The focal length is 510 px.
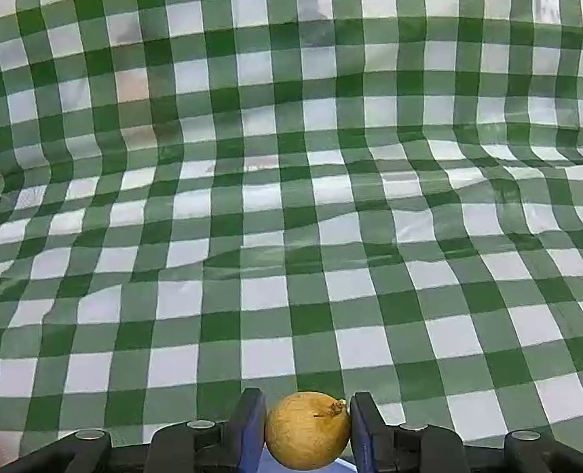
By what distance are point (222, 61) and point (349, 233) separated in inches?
8.52

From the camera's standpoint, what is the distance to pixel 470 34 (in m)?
0.467

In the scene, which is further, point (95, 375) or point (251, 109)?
point (251, 109)

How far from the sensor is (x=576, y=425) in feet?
0.856

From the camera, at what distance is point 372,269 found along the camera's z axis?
37.6 centimetres

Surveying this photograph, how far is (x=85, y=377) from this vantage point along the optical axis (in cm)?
31.4

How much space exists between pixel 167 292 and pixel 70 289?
0.087m

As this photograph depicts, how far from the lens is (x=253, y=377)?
1.004 ft

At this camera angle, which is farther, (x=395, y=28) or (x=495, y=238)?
(x=395, y=28)

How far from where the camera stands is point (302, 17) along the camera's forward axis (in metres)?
0.462

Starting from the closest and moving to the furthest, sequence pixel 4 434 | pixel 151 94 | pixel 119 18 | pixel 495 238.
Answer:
pixel 4 434 < pixel 495 238 < pixel 119 18 < pixel 151 94

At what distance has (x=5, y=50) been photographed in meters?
0.438

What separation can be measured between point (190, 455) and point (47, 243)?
40.4 centimetres

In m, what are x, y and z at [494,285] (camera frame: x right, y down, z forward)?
(0.149, 0.034, 0.352)

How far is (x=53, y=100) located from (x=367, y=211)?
0.339 m

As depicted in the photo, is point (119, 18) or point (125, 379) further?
point (119, 18)

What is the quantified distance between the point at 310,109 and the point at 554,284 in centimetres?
29.0

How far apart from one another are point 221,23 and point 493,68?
0.280 metres

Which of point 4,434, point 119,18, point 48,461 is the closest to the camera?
point 48,461

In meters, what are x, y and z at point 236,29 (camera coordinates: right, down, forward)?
(-0.054, -0.202, 0.464)

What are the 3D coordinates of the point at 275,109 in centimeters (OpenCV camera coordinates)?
(-1.7, -12.9, 50.4)

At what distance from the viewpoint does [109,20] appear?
443mm

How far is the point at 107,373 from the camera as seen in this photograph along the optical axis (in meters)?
0.316
